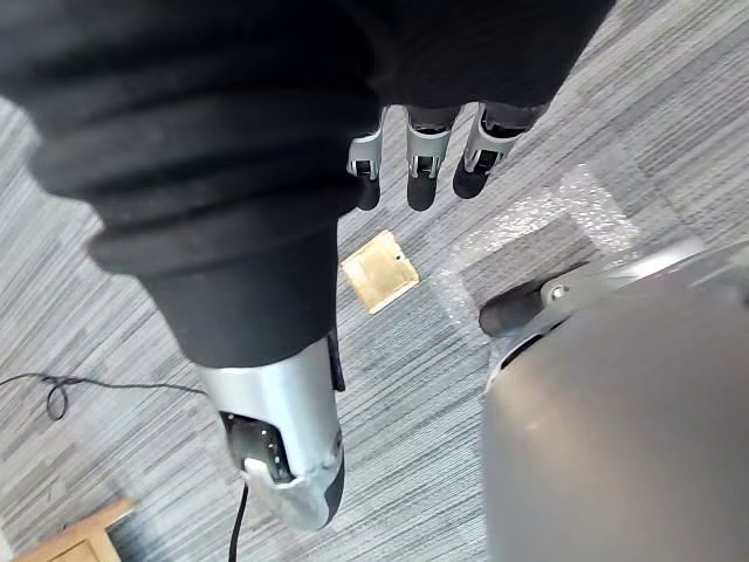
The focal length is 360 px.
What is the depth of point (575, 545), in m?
0.073
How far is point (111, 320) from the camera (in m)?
0.821
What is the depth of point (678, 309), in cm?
10.9
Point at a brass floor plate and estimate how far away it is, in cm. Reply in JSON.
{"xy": [380, 274], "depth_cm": 61.5}
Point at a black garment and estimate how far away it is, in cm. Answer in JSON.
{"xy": [201, 120], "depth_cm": 4.3}
